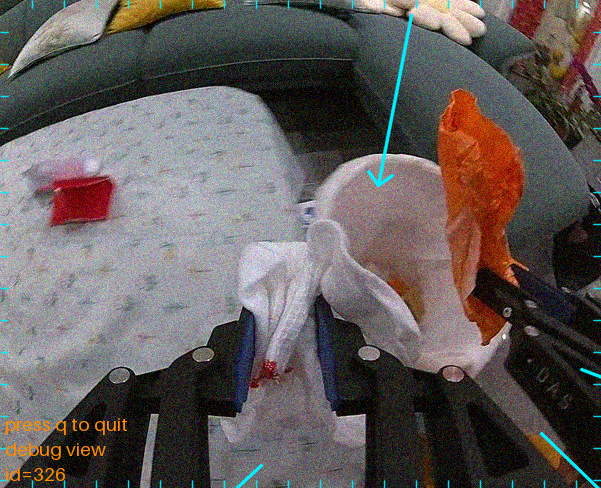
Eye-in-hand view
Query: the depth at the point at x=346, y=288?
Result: 104 millimeters
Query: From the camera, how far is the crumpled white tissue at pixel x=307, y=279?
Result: 118 millimeters
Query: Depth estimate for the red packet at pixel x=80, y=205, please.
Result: 250 millimeters
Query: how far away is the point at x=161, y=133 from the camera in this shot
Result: 331 millimeters
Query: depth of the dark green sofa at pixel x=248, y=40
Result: 659 millimeters
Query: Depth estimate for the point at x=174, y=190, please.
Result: 289 millimeters
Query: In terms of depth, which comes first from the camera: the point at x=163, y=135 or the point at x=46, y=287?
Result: the point at x=46, y=287
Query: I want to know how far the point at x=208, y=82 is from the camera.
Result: 715 millimeters
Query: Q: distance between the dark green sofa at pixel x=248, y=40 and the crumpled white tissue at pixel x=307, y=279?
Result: 827 millimeters
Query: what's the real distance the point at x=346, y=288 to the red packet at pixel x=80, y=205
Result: 311 millimeters
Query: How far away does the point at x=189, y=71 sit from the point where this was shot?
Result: 658 millimeters
